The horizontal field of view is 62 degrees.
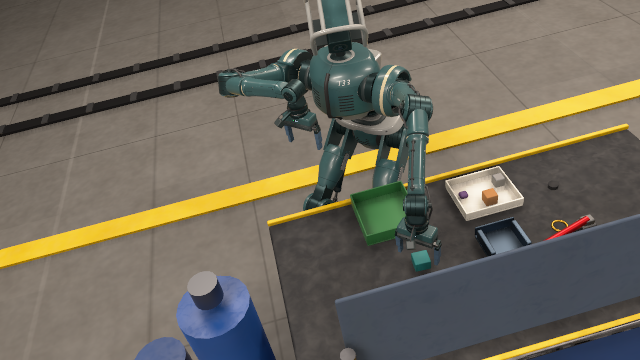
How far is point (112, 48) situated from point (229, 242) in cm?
304.2

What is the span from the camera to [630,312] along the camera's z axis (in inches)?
56.18

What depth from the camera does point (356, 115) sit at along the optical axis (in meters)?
2.041

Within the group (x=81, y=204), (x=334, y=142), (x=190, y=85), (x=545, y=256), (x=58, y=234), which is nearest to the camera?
(x=545, y=256)

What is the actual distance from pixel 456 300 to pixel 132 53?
447.0cm

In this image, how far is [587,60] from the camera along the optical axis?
365.5cm

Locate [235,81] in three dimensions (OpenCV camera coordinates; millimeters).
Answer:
(-289, -336, 1822)

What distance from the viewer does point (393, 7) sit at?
185.08 inches

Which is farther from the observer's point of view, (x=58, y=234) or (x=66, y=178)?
(x=66, y=178)

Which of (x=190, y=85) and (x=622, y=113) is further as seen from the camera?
(x=190, y=85)

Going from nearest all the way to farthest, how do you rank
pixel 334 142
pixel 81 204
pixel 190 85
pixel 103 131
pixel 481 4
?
pixel 334 142
pixel 81 204
pixel 103 131
pixel 190 85
pixel 481 4

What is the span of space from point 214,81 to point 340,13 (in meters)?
2.606

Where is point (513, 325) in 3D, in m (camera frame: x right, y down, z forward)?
(0.468, 0.352, 1.290)

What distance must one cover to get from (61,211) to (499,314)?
292.2 cm

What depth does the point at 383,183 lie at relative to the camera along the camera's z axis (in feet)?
7.259

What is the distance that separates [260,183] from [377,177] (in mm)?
1147

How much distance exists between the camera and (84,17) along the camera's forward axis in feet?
18.909

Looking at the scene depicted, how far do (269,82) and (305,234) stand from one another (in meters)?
0.525

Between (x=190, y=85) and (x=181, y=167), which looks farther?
(x=190, y=85)

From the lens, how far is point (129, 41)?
510.5 cm

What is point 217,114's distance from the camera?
3890 mm

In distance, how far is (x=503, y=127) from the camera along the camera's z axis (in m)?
3.236

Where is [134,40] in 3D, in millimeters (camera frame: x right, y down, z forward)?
(-1774, -1334, 5104)
